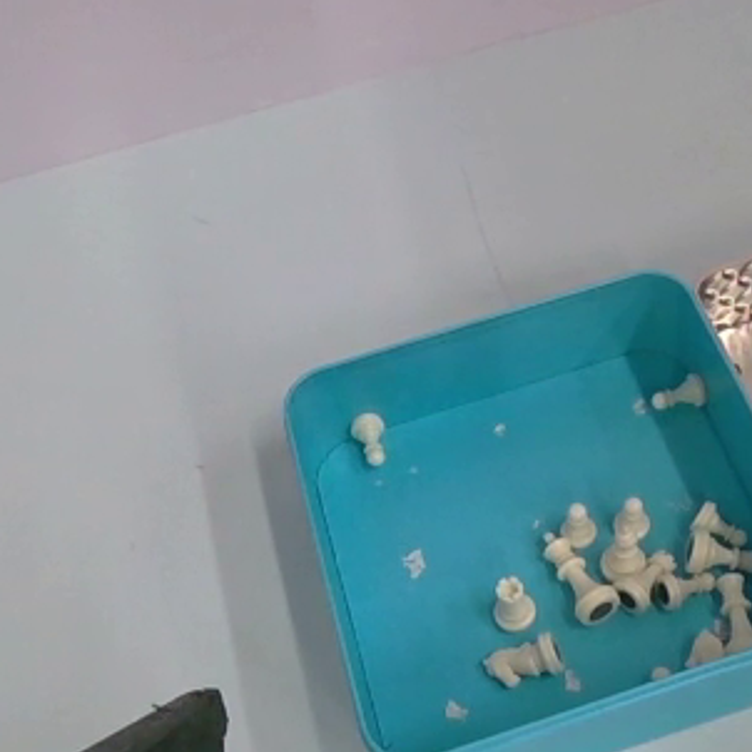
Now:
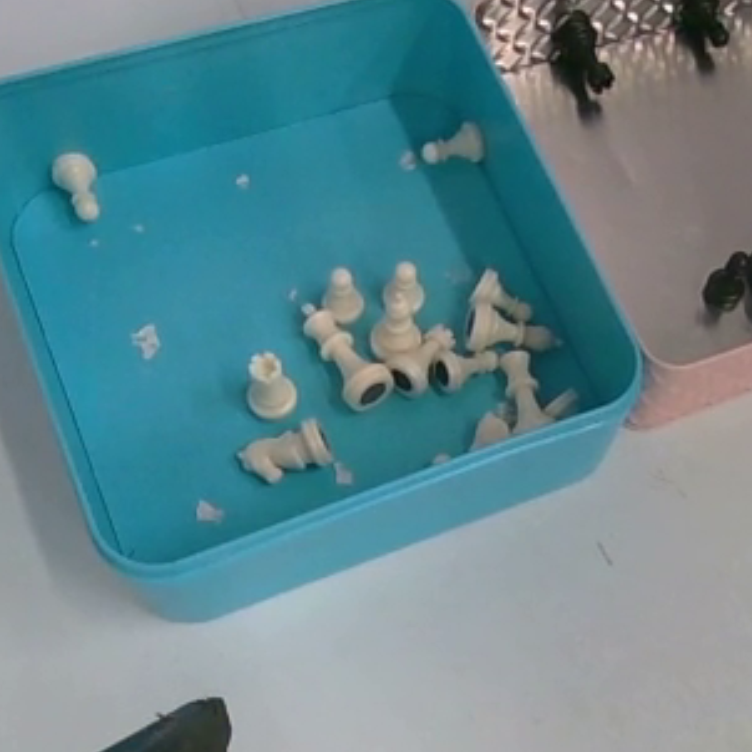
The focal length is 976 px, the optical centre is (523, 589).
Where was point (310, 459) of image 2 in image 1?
[543, 667]
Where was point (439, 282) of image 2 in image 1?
[664, 512]
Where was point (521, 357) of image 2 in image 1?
[736, 579]
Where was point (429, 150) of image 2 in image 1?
[658, 398]
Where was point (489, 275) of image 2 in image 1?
[708, 505]
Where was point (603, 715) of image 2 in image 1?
out of view
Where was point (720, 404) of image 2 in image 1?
out of view
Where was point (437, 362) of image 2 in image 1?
[658, 583]
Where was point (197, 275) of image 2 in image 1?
[459, 508]
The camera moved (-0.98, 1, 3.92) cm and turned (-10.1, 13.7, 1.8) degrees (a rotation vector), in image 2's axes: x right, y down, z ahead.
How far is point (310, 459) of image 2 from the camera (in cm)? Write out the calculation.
Match in image 1: (543, 667)
Lens distortion: small
With the camera's turn undone = (543, 667) rotated by (10.1, -13.7, -1.8) degrees = (305, 497)
Disparity in y = 497 - 459 = 38 px
Pixels from centre = 497 - 589 = -92 px
Depth = (focal length * move down - pixels from centre * move ahead) / disparity = (976 * 1 - (-92) * 3.92) / 38 = (976 - (-360.64)) / 38 = 1336.64 / 38 = 35.2 cm
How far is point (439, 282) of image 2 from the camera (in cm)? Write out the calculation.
Match in image 1: (664, 512)
Lens distortion: small
With the camera's turn undone = (664, 512) rotated by (10.1, -13.7, -1.8) degrees = (424, 334)
Disparity in y = 334 - 282 = 52 px
Pixels from centre = 334 - 589 = -255 px
Depth = (focal length * move down - pixels from centre * move ahead) / disparity = (976 * 1 - (-255) * 3.92) / 52 = (976 - (-999.6)) / 52 = 1975.6 / 52 = 38.0 cm
